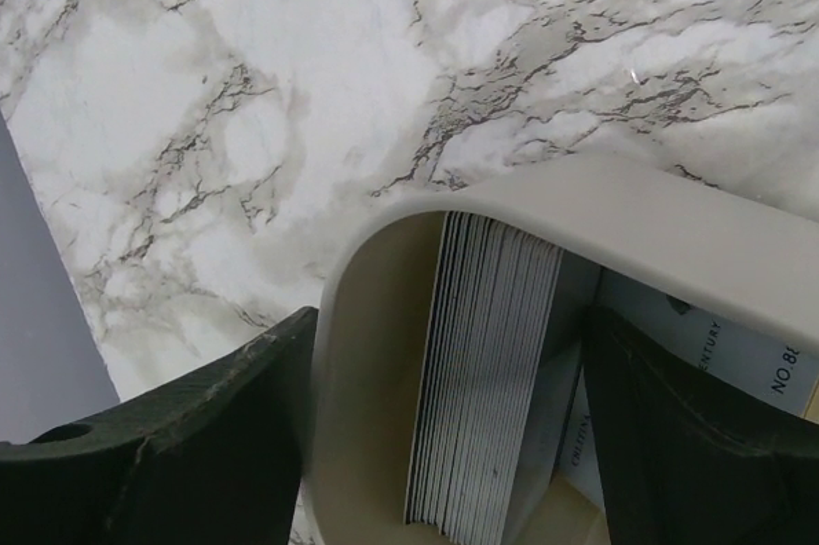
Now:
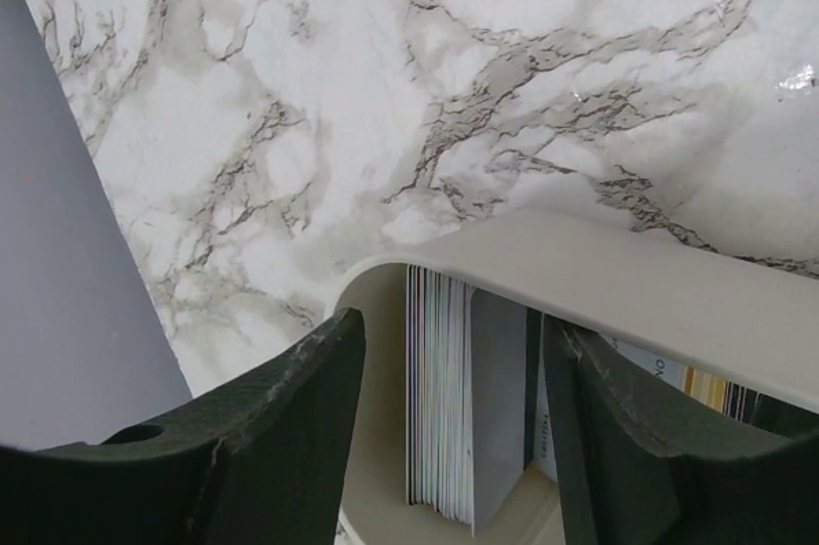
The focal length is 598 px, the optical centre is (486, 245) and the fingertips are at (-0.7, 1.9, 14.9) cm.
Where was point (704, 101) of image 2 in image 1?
[802, 90]
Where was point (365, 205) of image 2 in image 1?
[347, 197]
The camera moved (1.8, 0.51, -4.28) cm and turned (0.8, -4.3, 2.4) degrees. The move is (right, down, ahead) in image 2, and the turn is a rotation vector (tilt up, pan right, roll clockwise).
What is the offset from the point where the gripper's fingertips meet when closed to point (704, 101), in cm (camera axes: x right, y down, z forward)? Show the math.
Match in image 1: (802, 90)
Lens distortion: small
Without the rotation = (802, 90) rotated by (-0.8, 4.3, -2.4) degrees = (854, 78)
Disparity in x = 854 - 704 = 150 px
Pixels from centre = 854 - 486 = 368 px
Depth = (focal length · move right - pixels from centre · move ahead) / disparity = (598 · 1.8 - 368 · (-4.28)) / 150 = (1076.4 - (-1575.04)) / 150 = 2651.44 / 150 = 17.7 cm
Right of the camera = (x - centre x) · depth / focal length = (704 - 486) · 17.7 / 598 = 6.5 cm
Down from the camera = (y - centre y) · depth / focal length = (101 - 245) · 17.7 / 598 = -4.3 cm
Offset = (right, down, depth) - fingertips = (6.5, -4.3, 17.7) - (-0.7, 1.9, 14.9) = (7.2, -6.2, 2.8) cm
Between the fingers? no
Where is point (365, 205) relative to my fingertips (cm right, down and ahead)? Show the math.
Match in image 1: (347, 197)
Lens distortion: small
Without the rotation = (347, 197) rotated by (-0.8, 4.3, -2.4) degrees = (392, 211)
Disparity in x = 392 - 365 = 27 px
Pixels from centre = 392 - 486 = -94 px
Depth = (focal length · move right - pixels from centre · move ahead) / disparity = (598 · 1.8 - (-94) · (-4.28)) / 27 = (1076.4 - 402.32) / 27 = 674.08 / 27 = 25.0 cm
Right of the camera = (x - centre x) · depth / focal length = (365 - 486) · 25.0 / 598 = -5.1 cm
Down from the camera = (y - centre y) · depth / focal length = (205 - 245) · 25.0 / 598 = -1.7 cm
Offset = (right, down, depth) - fingertips = (-5.1, -1.7, 25.0) - (-0.7, 1.9, 14.9) = (-4.4, -3.6, 10.1) cm
Between the fingers? no
